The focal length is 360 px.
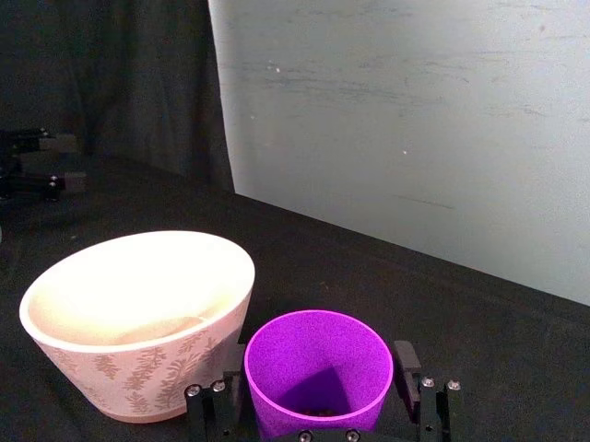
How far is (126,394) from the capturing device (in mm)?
188

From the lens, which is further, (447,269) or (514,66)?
(514,66)

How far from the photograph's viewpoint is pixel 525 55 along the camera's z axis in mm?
530

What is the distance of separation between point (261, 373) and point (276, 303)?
0.182m

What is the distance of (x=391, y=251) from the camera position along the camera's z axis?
1.344 feet

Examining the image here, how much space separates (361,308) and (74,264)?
23.1cm

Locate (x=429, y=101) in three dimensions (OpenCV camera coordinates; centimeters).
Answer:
(23.7, -21.1, 63.5)

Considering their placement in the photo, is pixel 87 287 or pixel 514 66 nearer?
pixel 87 287

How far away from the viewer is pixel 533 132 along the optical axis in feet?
1.816

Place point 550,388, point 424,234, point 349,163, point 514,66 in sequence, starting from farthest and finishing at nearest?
point 349,163
point 424,234
point 514,66
point 550,388

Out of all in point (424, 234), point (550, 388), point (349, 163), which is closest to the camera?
point (550, 388)

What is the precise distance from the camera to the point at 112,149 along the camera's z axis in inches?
33.45

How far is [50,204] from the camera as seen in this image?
1.756ft

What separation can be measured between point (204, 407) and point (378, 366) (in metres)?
0.070

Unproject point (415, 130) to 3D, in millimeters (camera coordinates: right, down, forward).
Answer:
(222, -168, 665)

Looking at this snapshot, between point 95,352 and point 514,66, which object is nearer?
point 95,352

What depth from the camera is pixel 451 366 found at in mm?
265

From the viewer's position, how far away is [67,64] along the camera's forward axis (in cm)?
73.9

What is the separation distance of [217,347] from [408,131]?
0.588 metres

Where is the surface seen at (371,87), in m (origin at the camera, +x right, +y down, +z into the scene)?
(0.147, -0.256, 0.693)

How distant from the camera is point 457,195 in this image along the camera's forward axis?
0.655 metres

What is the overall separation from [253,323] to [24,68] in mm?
732

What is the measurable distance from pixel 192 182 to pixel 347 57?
38.3 centimetres
